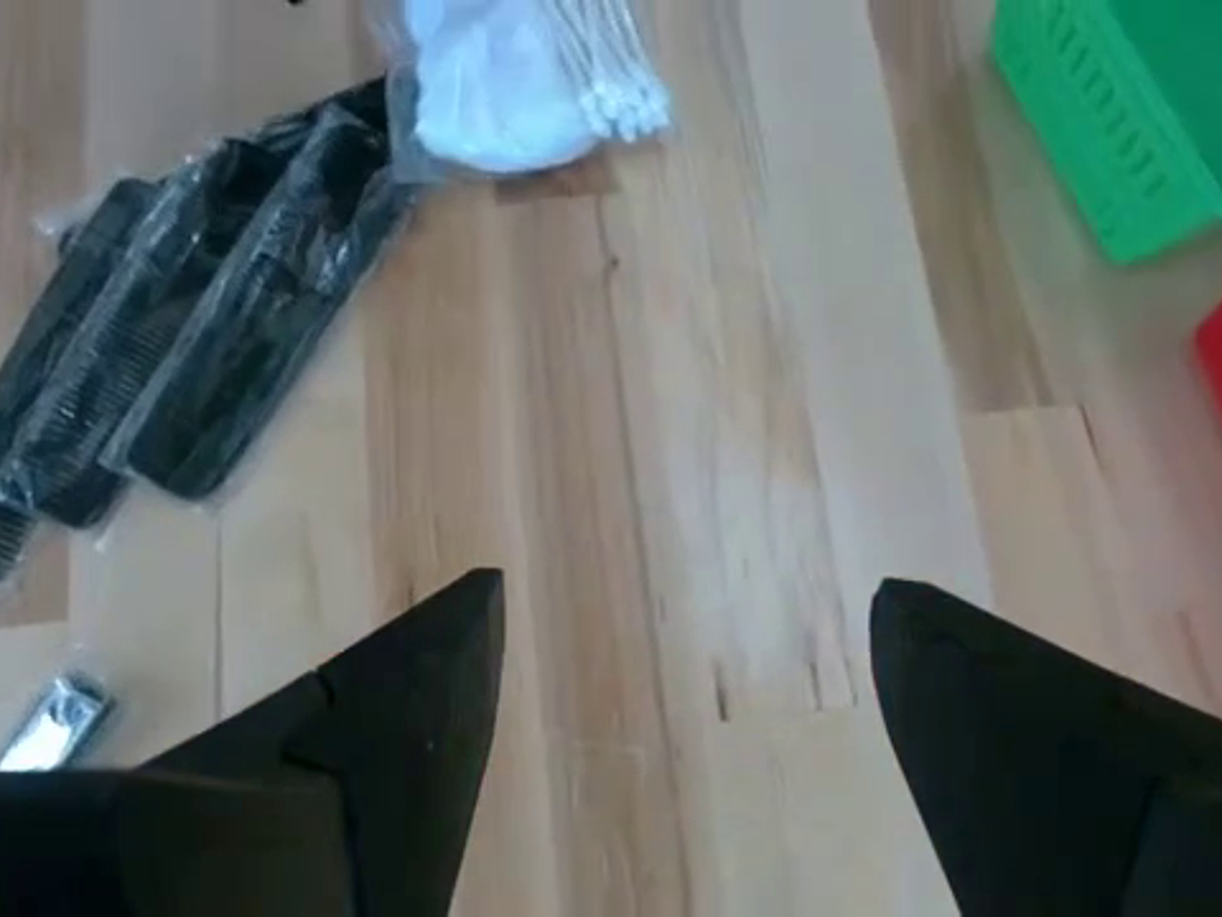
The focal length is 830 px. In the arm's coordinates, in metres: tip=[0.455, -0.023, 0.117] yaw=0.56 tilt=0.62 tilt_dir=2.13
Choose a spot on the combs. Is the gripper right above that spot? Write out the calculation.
Combs: pixel (151, 332)
Going straight down, the gripper lands at: (644, 649)
Offset right in the image ≈ -0.146 m
Offset up in the image ≈ 0.091 m
Image right, in the arm's axes = (cos(yaw), sin(yaw)) = (cos(0.56), sin(0.56)) = (0.847, 0.531)
Image up, in the arm's axes = (-sin(yaw), cos(yaw)) = (-0.531, 0.847)
Move = offset right · image right + offset up · image up = -0.146 · (0.847, 0.531) + 0.091 · (-0.531, 0.847) = (-0.172, 0.000) m
New position = tip + move = (0.455, -0.023) + (-0.172, 0.000) = (0.283, -0.023) m
Length of the move = √((-0.172)² + 0.000²) = 0.172 m
Lined up (within 0.02 m)? 0.172 ≥ 0.02, so no
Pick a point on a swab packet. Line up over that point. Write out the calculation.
Swab packet: pixel (507, 92)
Going straight down, the gripper lands at: (644, 649)
Offset right in the image ≈ -0.041 m
Offset up in the image ≈ 0.163 m
Image right, in the arm's axes = (cos(yaw), sin(yaw)) = (cos(0.56), sin(0.56)) = (0.847, 0.531)
Image up, in the arm's axes = (-sin(yaw), cos(yaw)) = (-0.531, 0.847)
Move = offset right · image right + offset up · image up = -0.041 · (0.847, 0.531) + 0.163 · (-0.531, 0.847) = (-0.121, 0.116) m
New position = tip + move = (0.455, -0.023) + (-0.121, 0.116) = (0.334, 0.093) m
Length of the move = √((-0.121)² + 0.116²) = 0.168 m
Lined up before moving (within 0.02 m)? 0.168 ≥ 0.02, so no
